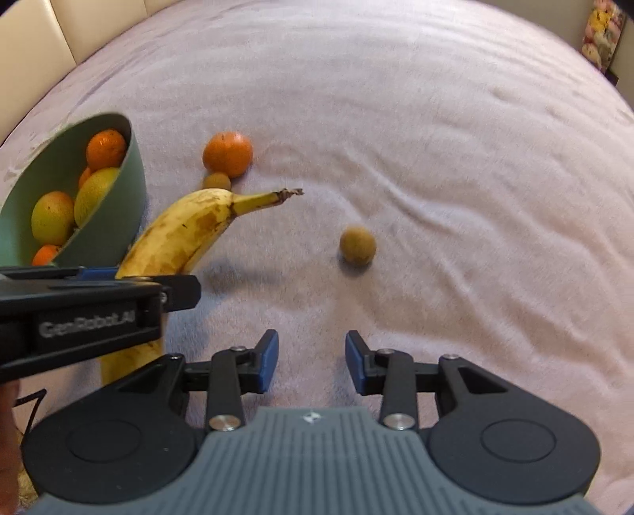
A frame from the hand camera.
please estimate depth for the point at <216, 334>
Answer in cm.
approx. 19.4 cm

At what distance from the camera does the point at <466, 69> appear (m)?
approx. 0.355 m

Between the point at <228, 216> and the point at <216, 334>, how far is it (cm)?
approx. 8.2 cm

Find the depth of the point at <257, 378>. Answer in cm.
approx. 9.4 cm

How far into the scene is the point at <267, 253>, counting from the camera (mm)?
approx. 220 mm

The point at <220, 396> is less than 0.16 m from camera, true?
yes

